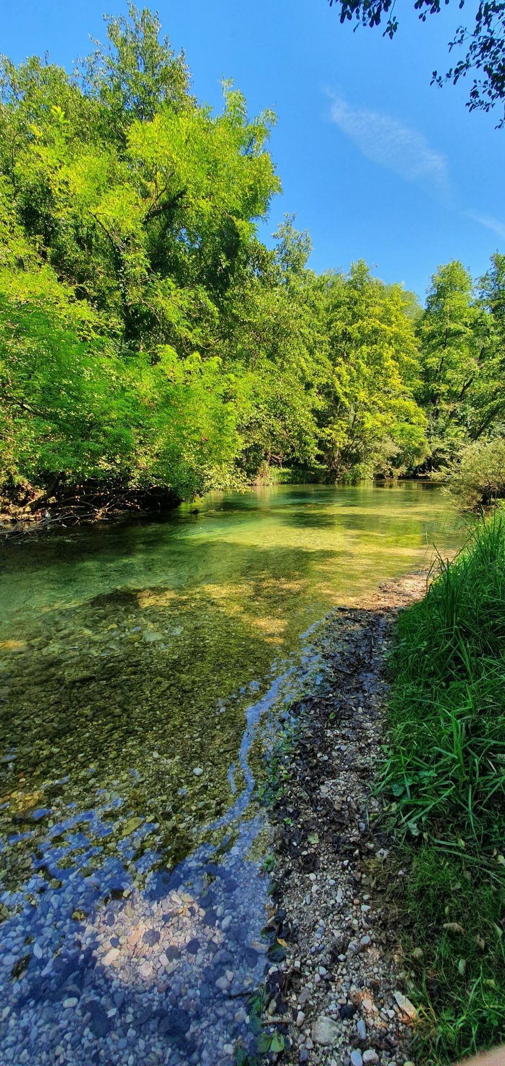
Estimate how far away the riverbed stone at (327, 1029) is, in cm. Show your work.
Edge pixels: (325, 1016), (325, 1046)
Actual size ≈ 11.2 cm
Size in the image = 1046 - 1016 = 30 px
Focal length ≈ 400 px
Depth = focal length · actual size / size in the image = 400 · 11.2 / 30 = 149.3 cm
